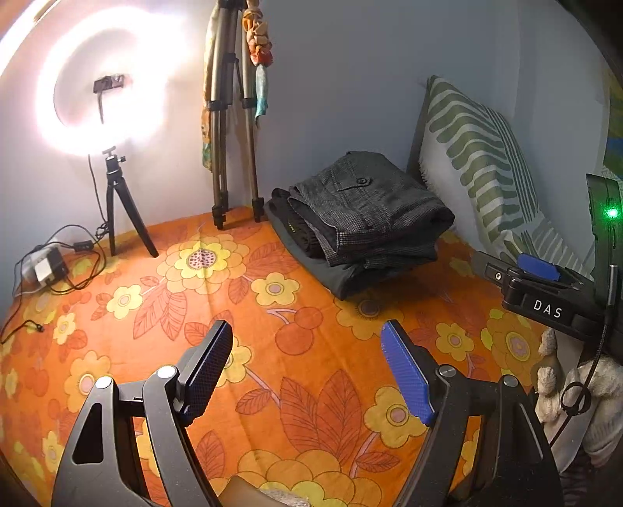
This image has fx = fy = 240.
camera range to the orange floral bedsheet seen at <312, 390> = 0.234m
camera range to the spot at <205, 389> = 0.077m
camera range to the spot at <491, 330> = 0.299m
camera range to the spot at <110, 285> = 0.322m
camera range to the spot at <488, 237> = 0.505m
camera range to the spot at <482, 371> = 0.242m
